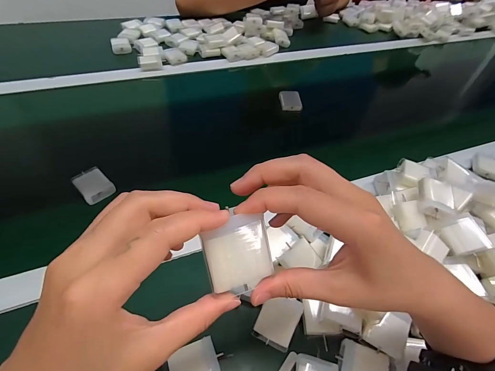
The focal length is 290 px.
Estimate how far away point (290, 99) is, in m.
0.600
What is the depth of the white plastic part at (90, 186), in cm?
42.7
